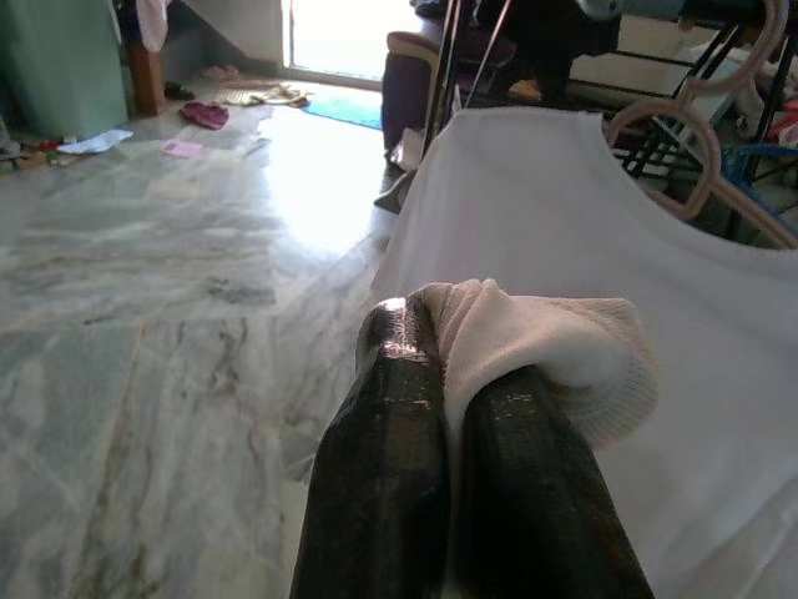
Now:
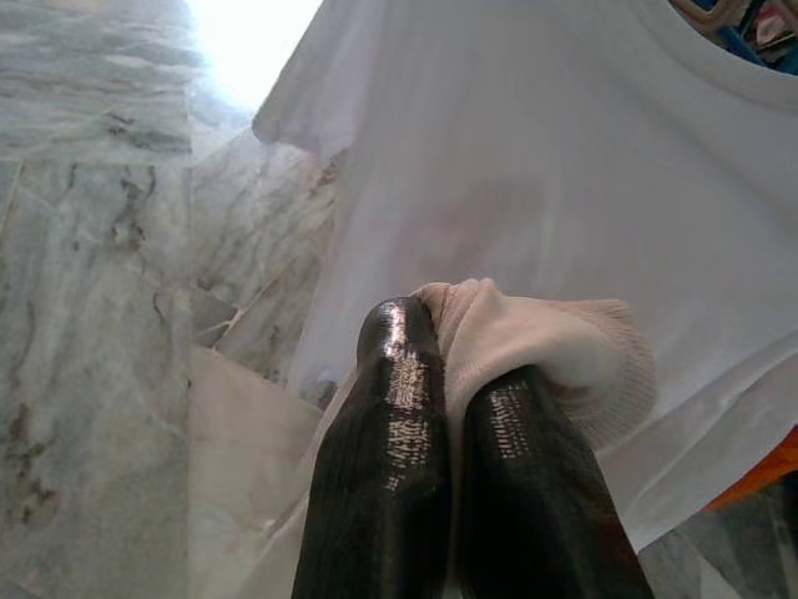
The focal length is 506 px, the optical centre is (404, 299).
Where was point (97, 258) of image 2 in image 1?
[201, 404]
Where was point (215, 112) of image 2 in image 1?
[293, 265]
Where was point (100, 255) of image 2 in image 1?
[203, 400]
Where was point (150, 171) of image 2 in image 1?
[242, 322]
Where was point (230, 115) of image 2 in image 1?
[306, 266]
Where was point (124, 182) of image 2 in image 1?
[221, 334]
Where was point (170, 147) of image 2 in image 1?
[258, 300]
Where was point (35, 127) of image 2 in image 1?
[152, 296]
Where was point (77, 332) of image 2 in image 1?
[185, 473]
